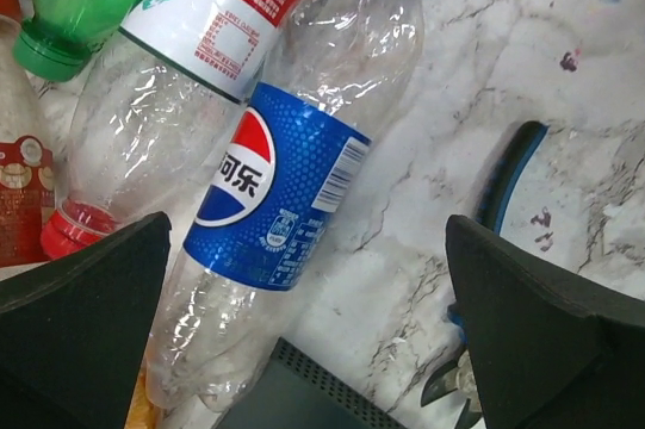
> To pan the camera from the bottle at (339, 66) toward the green cap at (55, 60), which way should it not turn, right or left?
Right.
> Which side of the bottle at (339, 66), right or left from the camera's view, can a gripper come in from sideways with no risk of bumping the green cap at (55, 60)?
Right.
> With a close-up lens at one fixed working distance, which of the green cap at (55, 60) or the bottle at (339, 66) would take more scanning to image completely?
The bottle.
